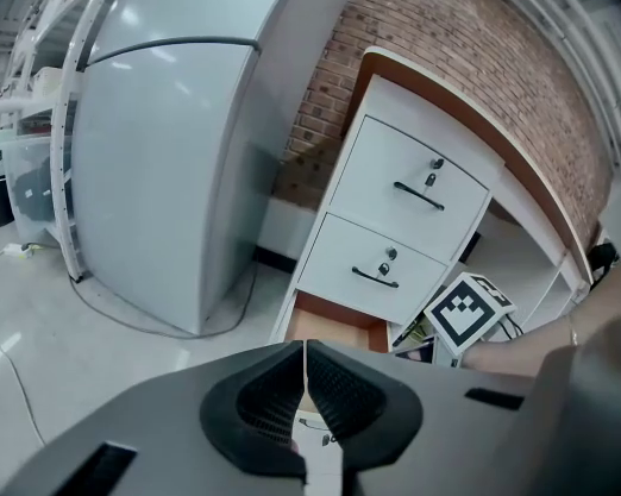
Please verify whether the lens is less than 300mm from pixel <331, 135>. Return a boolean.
false

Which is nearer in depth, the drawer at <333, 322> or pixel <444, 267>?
pixel <444, 267>

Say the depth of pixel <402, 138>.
about 272mm

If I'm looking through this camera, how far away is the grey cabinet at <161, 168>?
about 248mm

